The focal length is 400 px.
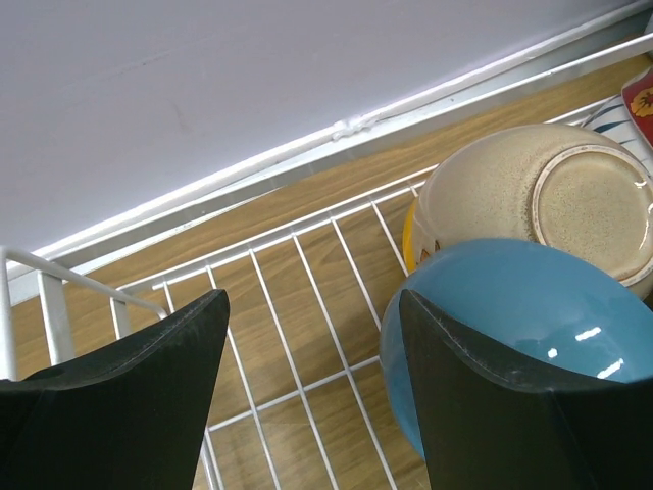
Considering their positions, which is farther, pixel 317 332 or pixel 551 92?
pixel 551 92

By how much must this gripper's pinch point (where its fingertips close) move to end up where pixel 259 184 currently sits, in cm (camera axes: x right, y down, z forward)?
(-2.5, -4.8, 3.1)

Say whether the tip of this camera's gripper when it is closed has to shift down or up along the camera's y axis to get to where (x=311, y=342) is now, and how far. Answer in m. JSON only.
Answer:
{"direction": "down", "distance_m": 0.042}

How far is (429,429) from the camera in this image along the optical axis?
112 millimetres

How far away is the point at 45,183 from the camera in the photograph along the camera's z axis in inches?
9.69

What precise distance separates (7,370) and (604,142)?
0.234m

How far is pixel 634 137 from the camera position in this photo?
20.4 centimetres

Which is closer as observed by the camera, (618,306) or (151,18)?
(618,306)

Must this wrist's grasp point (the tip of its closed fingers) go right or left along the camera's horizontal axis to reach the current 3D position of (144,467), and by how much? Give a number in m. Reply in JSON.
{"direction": "left", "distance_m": 0.034}

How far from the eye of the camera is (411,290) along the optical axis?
0.480 ft

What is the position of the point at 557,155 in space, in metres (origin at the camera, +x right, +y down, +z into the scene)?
(0.092, -0.038, 0.160)

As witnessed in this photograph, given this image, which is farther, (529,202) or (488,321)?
(529,202)

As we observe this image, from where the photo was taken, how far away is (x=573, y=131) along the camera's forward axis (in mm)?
169

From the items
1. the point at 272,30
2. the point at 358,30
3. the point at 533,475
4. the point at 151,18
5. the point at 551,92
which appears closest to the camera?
the point at 533,475

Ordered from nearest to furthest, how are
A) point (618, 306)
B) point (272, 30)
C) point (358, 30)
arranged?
1. point (618, 306)
2. point (272, 30)
3. point (358, 30)

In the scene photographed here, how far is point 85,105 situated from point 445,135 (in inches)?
9.61

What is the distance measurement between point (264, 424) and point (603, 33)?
16.45 inches

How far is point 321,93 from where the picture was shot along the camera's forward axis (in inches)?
11.25

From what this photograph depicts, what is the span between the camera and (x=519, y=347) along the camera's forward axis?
0.409 feet

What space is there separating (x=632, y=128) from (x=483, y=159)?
0.325ft

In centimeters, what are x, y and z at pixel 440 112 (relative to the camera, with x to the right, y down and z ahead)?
(5.3, -6.5, 18.9)

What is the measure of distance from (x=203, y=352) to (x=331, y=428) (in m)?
0.153

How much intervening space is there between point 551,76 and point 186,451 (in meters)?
0.222

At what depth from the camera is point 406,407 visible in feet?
0.501

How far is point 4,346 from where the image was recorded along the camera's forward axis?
12.6 cm

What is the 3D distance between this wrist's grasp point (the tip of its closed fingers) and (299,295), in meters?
0.127

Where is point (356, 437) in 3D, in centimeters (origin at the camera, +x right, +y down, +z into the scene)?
(1.7, 11.6, 24.6)
